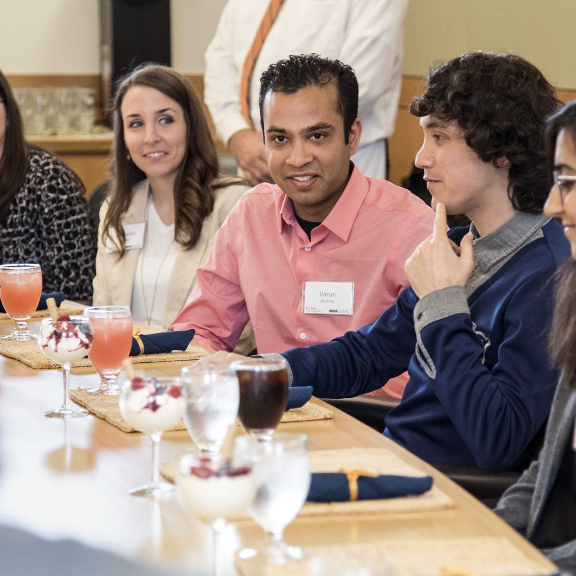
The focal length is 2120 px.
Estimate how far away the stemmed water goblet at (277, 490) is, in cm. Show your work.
Endpoints: (273, 434), (285, 562)
Actual span ≈ 14.2 cm
Apparent span = √((285 - 273)² + (562 - 434)²) = 129 px
Depth = focal length · actual span / apparent span = 2120 · 14.2 / 129 = 233.4 cm
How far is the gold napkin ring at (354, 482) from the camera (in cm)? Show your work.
Endpoints: (340, 472), (376, 472)
Actual span ≈ 4.7 cm
Apparent span = 376 - 340 = 36 px
Depth = focal length · actual span / apparent span = 2120 · 4.7 / 36 = 276.8 cm
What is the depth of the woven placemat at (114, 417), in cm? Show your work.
Endpoints: (71, 399), (333, 416)
Actual span ≈ 38.7 cm
Apparent span = √((333 - 71)² + (416 - 399)²) = 263 px
Depth = focal length · actual span / apparent span = 2120 · 38.7 / 263 = 312.0 cm
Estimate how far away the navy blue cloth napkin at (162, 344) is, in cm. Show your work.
Endpoints: (131, 346), (192, 338)
Actual span ≈ 10.0 cm
Apparent span = √((192 - 131)² + (346 - 338)²) = 62 px
Depth = focal length · actual span / apparent span = 2120 · 10.0 / 62 = 341.9 cm
